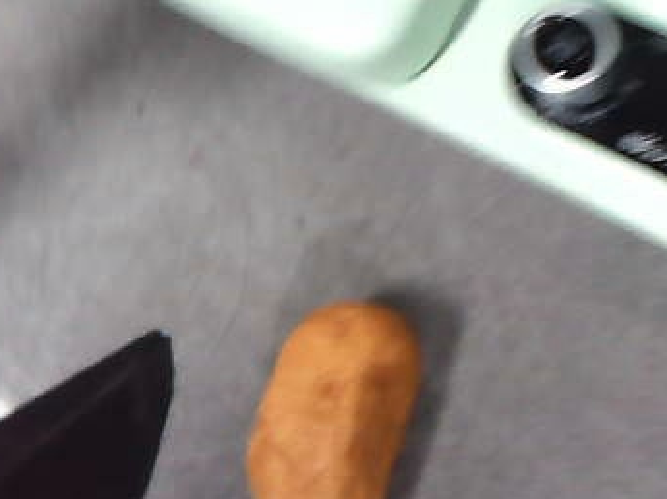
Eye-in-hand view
[request] wrist cam: the potato above or below the jaws' center line, how far
Give it in cm. Just the number. Positive means up.
[reply] -12.4
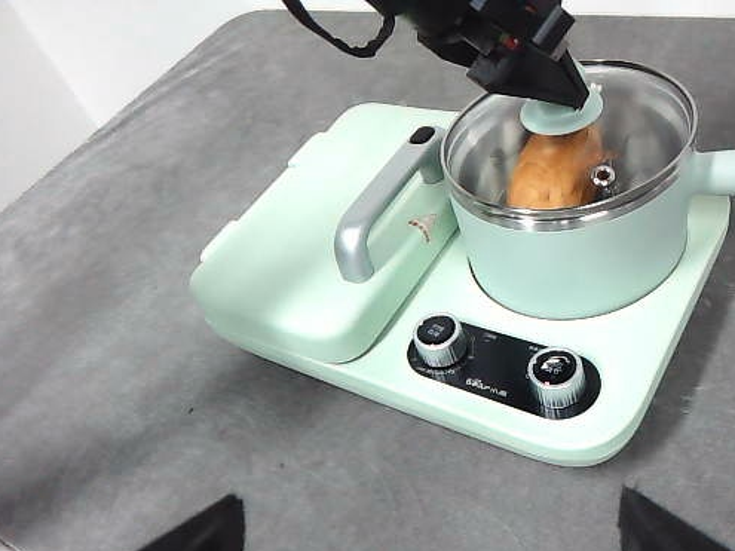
[request] wrist cam: the orange-brown potato above or below the jaws' center line, how far
Give it in cm. Just the number. Use signs: + is up.
[reply] 2.8
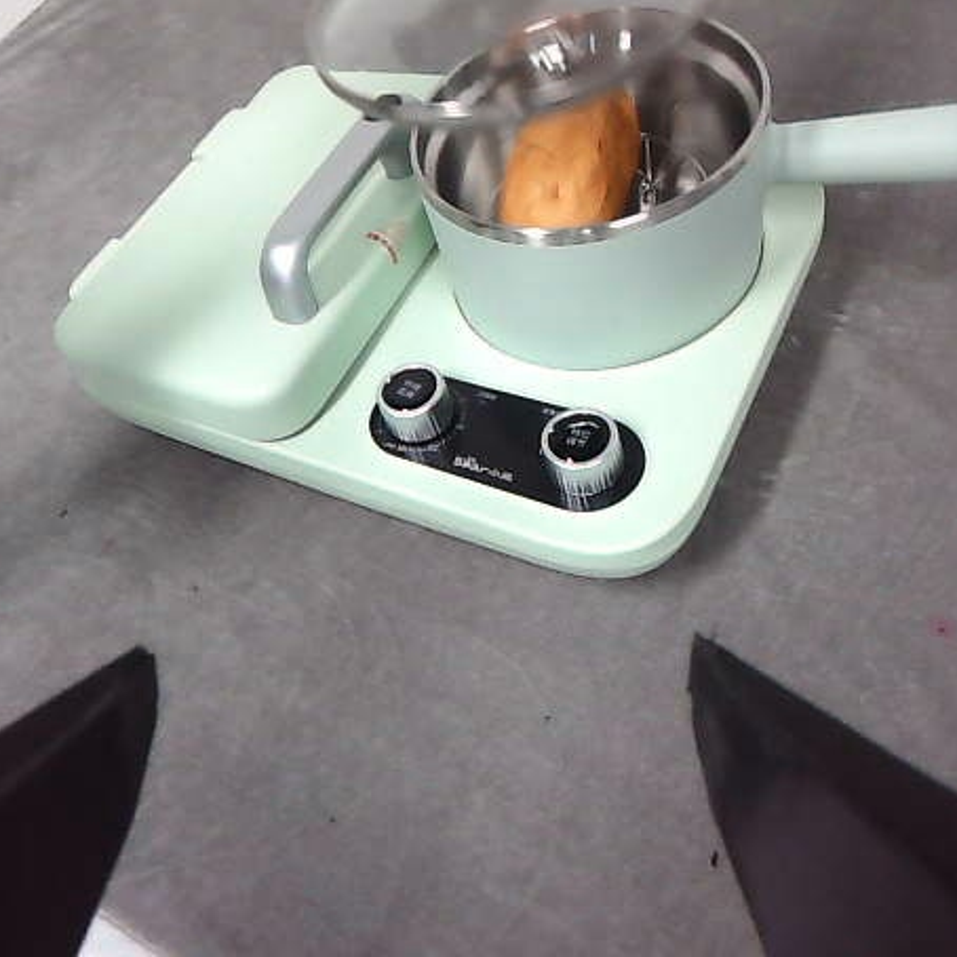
[request] wrist cam: the lid @ (547, 55) above or below the jaws' center line, how far
Give it in cm. Just the number. Use signs: + is up.
[reply] 8.2
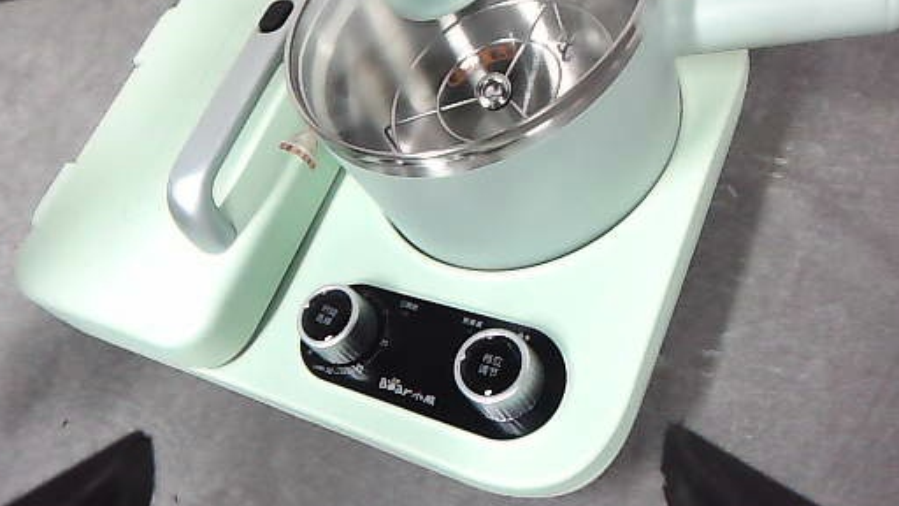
[request] wrist cam: the lid @ (473, 16) above or below the jaws' center line, how far
Give it in cm. Just the number. Use signs: + is up.
[reply] 5.1
